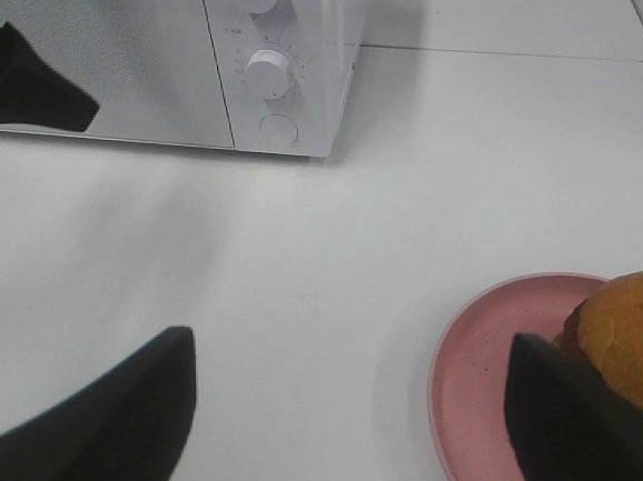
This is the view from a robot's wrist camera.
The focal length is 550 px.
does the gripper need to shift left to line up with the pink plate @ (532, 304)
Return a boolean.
False
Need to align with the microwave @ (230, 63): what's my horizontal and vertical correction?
Left: 10 cm / up: 4 cm.
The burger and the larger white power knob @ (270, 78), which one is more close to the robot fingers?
The burger.
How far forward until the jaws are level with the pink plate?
26 cm.
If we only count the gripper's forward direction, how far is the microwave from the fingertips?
39 cm.
